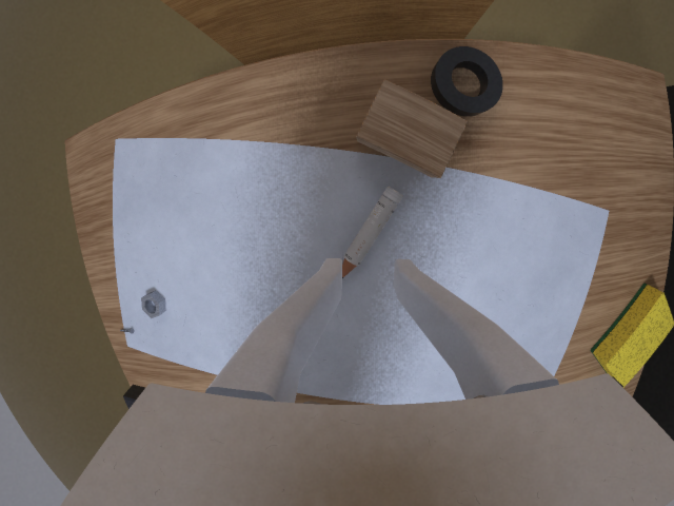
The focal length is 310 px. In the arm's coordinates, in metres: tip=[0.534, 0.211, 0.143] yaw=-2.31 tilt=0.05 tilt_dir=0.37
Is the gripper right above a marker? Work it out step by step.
Marker: at (371, 229)
Where the gripper would land: (367, 238)
Error right in the picture: about 0.003 m
Error up in the picture: about 0.007 m
Picture right, in the arm's axes = (cos(yaw), sin(yaw)) = (cos(-2.31), sin(-2.31)) = (-0.674, -0.739)
Picture up, in the arm's axes = (-sin(yaw), cos(yaw)) = (0.739, -0.674)
Move = error right * picture right + error up * picture up = 0.003 * (-0.674, -0.739) + 0.007 * (0.739, -0.674) = (0.003, -0.007) m
Goal = tip + move = (0.534, 0.211) + (0.003, -0.007) = (0.537, 0.204) m
Length of the move = sqrt(0.003^2 + (-0.007)^2) = 0.008 m
Lined up (within 0.02 m)? 0.008 < 0.02, so yes
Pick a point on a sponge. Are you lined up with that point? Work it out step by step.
Sponge: at (634, 334)
Where the gripper would land: (367, 238)
Error right in the picture: about 0.315 m
Error up in the picture: about -0.096 m
Picture right, in the arm's axes = (cos(yaw), sin(yaw)) = (cos(-2.31), sin(-2.31)) = (-0.674, -0.739)
Picture up, in the arm's axes = (-sin(yaw), cos(yaw)) = (0.739, -0.674)
Move = error right * picture right + error up * picture up = 0.315 * (-0.674, -0.739) + (-0.096) * (0.739, -0.674) = (-0.283, -0.168) m
Goal = tip + move = (0.534, 0.211) + (-0.283, -0.168) = (0.251, 0.043) m
Length of the move = sqrt((-0.283)^2 + (-0.168)^2) = 0.329 m
Lined up (within 0.02 m)? 0.329 >= 0.02, so no
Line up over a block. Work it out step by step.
Block: at (411, 130)
Where the gripper would land: (367, 238)
Error right in the picture: about 0.030 m
Error up in the picture: about 0.086 m
Picture right, in the arm's axes = (cos(yaw), sin(yaw)) = (cos(-2.31), sin(-2.31)) = (-0.674, -0.739)
Picture up, in the arm's axes = (-sin(yaw), cos(yaw)) = (0.739, -0.674)
Move = error right * picture right + error up * picture up = 0.030 * (-0.674, -0.739) + 0.086 * (0.739, -0.674) = (0.043, -0.080) m
Goal = tip + move = (0.534, 0.211) + (0.043, -0.080) = (0.577, 0.131) m
Length of the move = sqrt(0.043^2 + (-0.080)^2) = 0.091 m
Already lined up (within 0.02 m)? 0.091 >= 0.02, so no
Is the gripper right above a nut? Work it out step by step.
Nut: at (150, 306)
Where the gripper would land: (367, 238)
Error right in the picture: about -0.238 m
Error up in the picture: about -0.083 m
Picture right, in the arm's axes = (cos(yaw), sin(yaw)) = (cos(-2.31), sin(-2.31)) = (-0.674, -0.739)
Picture up, in the arm's axes = (-sin(yaw), cos(yaw)) = (0.739, -0.674)
Move = error right * picture right + error up * picture up = -0.238 * (-0.674, -0.739) + (-0.083) * (0.739, -0.674) = (0.099, 0.232) m
Goal = tip + move = (0.534, 0.211) + (0.099, 0.232) = (0.633, 0.443) m
Length of the move = sqrt(0.099^2 + 0.232^2) = 0.252 m
Lined up (within 0.02 m)? 0.252 >= 0.02, so no
